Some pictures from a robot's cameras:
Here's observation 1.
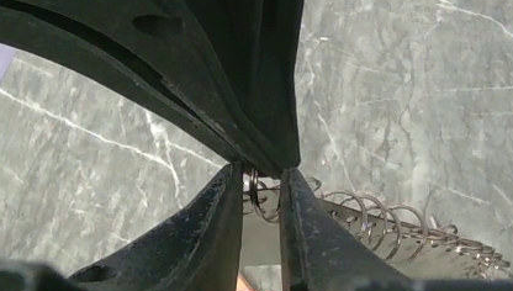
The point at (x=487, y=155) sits 387 millimetres from the camera.
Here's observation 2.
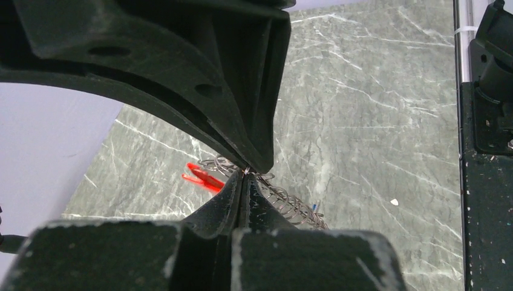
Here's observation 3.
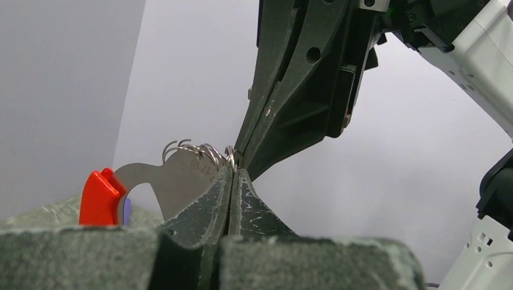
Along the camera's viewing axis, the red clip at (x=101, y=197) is 170 millimetres out.
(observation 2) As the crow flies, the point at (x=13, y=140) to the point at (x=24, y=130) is 24 millimetres.
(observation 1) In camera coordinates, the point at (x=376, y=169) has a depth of 419 millimetres.
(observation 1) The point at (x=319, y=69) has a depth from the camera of 488 millimetres.
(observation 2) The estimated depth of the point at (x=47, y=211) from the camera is 548 millimetres.
